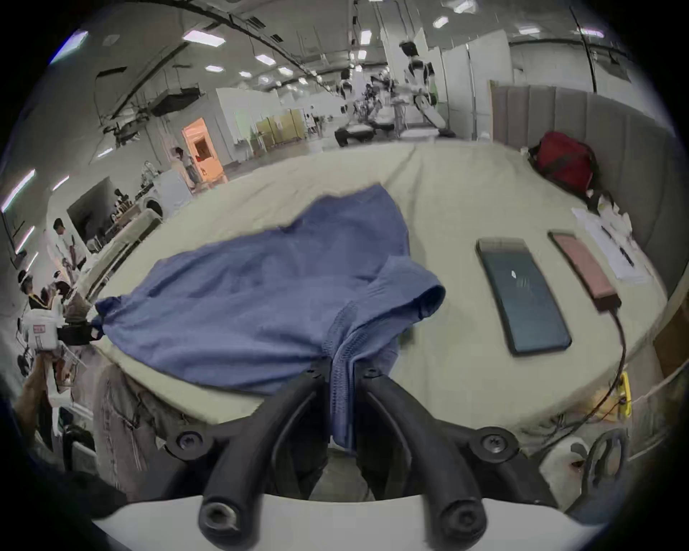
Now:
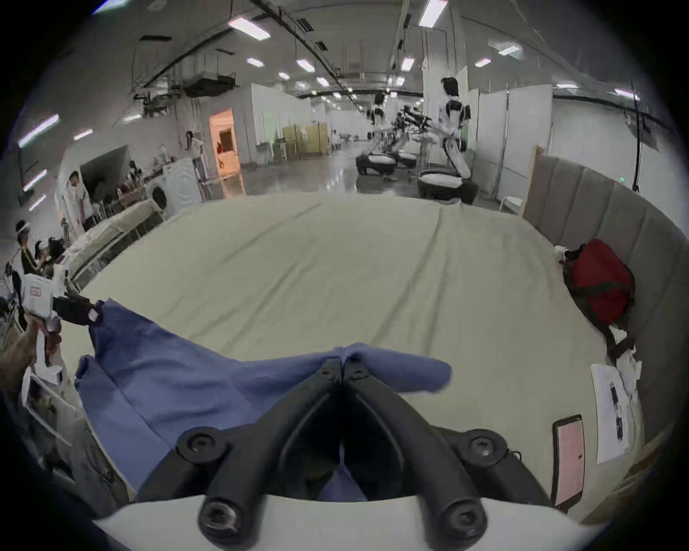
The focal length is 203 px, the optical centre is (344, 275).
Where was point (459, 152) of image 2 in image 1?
[431, 106]
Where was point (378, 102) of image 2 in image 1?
[345, 77]
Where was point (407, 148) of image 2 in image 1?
[382, 114]
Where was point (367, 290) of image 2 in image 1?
[361, 184]
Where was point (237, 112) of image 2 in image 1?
[208, 119]
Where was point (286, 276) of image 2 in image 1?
[296, 194]
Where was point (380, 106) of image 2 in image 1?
[347, 80]
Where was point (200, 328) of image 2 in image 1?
[231, 238]
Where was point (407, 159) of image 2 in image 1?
[384, 124]
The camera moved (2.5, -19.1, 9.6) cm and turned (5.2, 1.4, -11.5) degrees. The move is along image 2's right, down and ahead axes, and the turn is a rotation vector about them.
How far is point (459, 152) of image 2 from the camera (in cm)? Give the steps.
Same point in image 1: (431, 106)
Lens distortion: too large to triangulate
Estimated depth ≈ 179.6 cm
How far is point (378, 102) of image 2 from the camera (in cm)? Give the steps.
Same point in image 1: (345, 77)
Lens distortion: too large to triangulate
Estimated depth ≈ 264.5 cm
